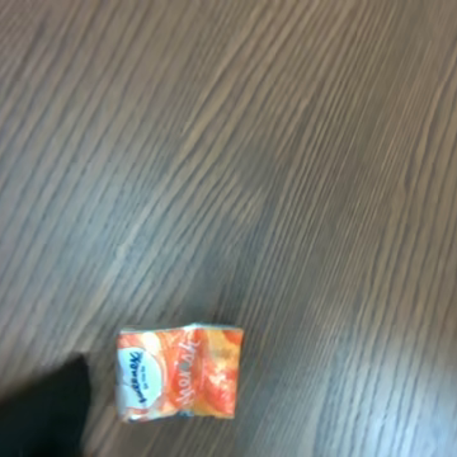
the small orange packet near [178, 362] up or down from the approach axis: down
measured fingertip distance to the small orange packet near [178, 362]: 16.1 cm
